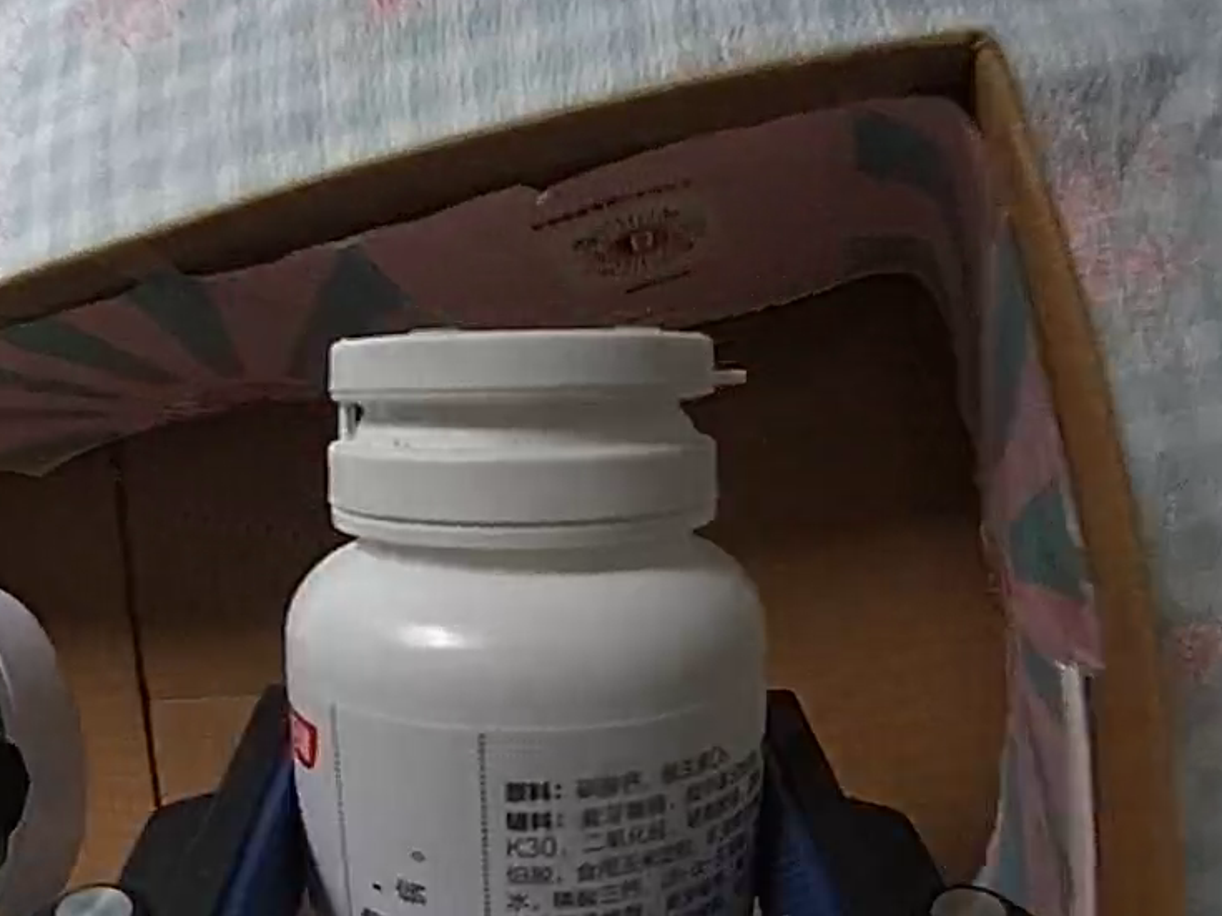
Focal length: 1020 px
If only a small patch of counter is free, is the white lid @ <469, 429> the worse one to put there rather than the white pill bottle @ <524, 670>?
No.

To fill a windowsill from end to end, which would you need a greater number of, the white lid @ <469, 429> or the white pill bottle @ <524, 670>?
The white lid.

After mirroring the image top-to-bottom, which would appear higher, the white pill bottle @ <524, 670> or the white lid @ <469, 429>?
The white pill bottle.

